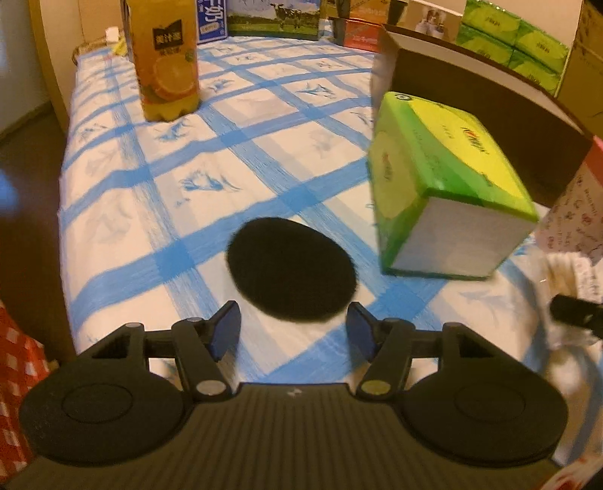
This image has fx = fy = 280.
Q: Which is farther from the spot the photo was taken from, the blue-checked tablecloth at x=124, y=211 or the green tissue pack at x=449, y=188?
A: blue-checked tablecloth
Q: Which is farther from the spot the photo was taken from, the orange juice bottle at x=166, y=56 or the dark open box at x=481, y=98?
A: orange juice bottle
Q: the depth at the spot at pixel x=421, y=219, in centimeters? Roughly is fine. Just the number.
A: 15
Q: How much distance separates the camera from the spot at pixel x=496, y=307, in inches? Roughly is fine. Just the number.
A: 7
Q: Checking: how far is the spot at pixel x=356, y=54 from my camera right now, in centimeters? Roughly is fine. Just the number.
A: 57
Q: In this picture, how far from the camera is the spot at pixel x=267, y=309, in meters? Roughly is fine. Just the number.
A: 0.16
